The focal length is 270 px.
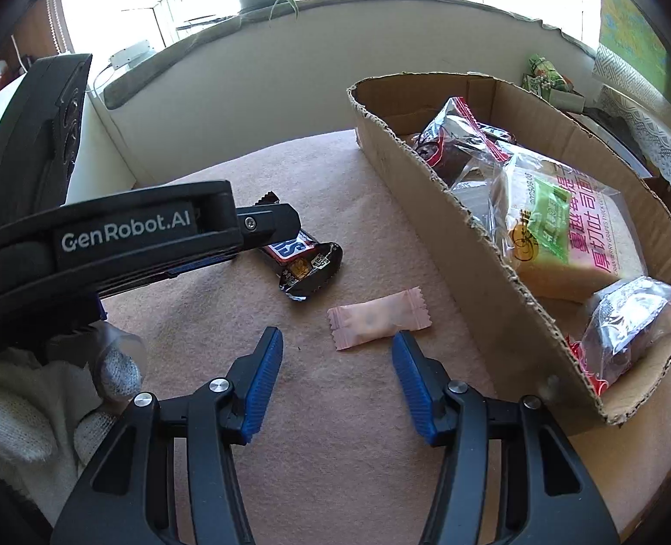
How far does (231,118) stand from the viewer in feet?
1.750

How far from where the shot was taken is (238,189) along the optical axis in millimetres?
221

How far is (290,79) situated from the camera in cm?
48.1

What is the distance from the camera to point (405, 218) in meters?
0.168

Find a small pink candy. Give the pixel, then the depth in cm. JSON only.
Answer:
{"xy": [379, 319], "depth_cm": 12.8}

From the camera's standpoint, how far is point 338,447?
9.8 cm

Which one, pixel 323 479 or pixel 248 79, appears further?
pixel 248 79

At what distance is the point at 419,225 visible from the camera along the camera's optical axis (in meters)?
0.142

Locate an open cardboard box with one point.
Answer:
[420,202]

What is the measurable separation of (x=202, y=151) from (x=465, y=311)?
0.712 meters

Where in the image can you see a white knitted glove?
[40,409]

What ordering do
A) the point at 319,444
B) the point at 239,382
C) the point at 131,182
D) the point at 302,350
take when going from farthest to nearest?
the point at 131,182 → the point at 302,350 → the point at 319,444 → the point at 239,382

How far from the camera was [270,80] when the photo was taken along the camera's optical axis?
476 mm

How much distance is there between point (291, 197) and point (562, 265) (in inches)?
7.23

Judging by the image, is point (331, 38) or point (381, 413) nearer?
point (381, 413)

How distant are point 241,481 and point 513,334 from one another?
0.131 metres

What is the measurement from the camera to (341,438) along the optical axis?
0.330 ft

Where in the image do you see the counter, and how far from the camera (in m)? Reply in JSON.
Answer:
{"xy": [325, 470], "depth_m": 0.092}

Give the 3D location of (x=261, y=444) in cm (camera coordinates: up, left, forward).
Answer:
(-8.1, 3.4, 10.2)

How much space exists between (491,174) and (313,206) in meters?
0.122

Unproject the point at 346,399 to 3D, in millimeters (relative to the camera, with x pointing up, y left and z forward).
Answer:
(-58, -5, 111)
